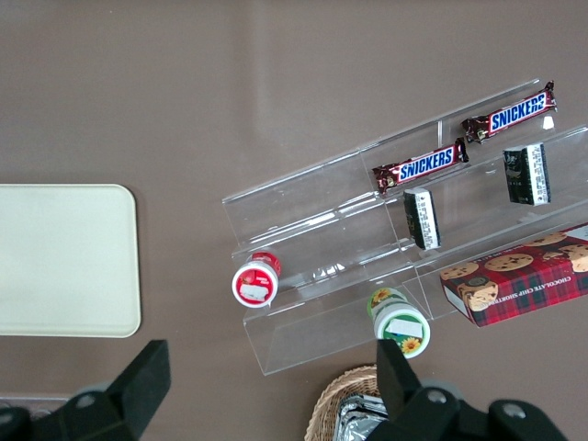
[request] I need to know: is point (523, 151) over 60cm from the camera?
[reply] No
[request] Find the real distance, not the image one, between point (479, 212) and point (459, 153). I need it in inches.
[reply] Looks like 5.7in.
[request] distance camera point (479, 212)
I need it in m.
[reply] About 0.574m.
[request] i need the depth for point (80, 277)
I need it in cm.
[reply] Around 61.1cm.
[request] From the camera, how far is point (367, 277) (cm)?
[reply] Around 55.8cm.
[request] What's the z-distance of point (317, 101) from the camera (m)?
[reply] Roughly 0.562m.
